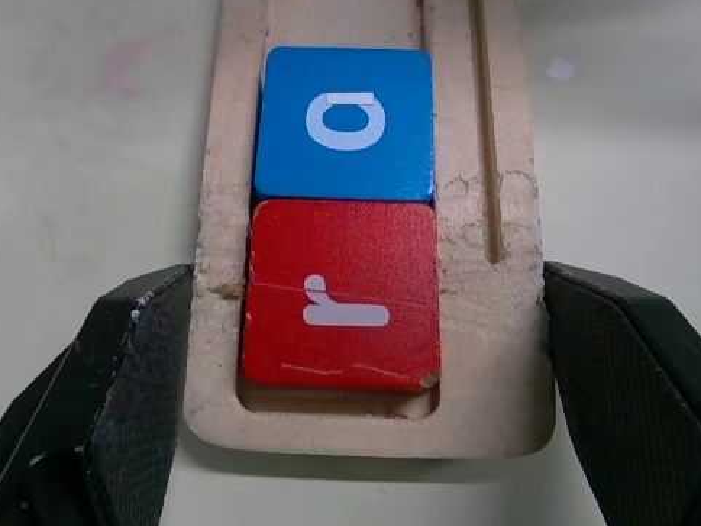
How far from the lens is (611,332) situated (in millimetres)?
79

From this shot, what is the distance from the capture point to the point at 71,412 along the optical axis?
0.06m

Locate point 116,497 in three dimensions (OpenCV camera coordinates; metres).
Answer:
(-0.027, 0.027, 0.065)

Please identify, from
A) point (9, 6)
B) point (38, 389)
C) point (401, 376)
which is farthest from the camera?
point (9, 6)

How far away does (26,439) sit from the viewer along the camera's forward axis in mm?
59

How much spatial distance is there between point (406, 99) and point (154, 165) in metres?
0.06

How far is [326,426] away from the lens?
9.3 cm

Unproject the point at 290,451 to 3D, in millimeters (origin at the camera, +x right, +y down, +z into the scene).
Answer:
(-10, 31, 94)

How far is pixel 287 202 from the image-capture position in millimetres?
101

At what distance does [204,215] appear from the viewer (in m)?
0.10

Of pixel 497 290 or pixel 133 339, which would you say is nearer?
pixel 133 339

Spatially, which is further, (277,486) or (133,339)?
(277,486)

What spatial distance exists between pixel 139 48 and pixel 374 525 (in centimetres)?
11.9

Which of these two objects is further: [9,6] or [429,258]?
[9,6]

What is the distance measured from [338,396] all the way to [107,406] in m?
0.04

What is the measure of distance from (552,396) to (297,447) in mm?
43

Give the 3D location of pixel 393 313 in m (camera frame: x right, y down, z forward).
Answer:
(0.007, 0.008, 0.096)

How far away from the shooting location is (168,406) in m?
0.09

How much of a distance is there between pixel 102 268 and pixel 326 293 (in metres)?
0.05

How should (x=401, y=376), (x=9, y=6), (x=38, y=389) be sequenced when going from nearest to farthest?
(x=38, y=389) < (x=401, y=376) < (x=9, y=6)

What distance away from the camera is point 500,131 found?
0.11m

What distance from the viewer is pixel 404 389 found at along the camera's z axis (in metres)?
0.09

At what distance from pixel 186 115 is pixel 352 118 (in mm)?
45
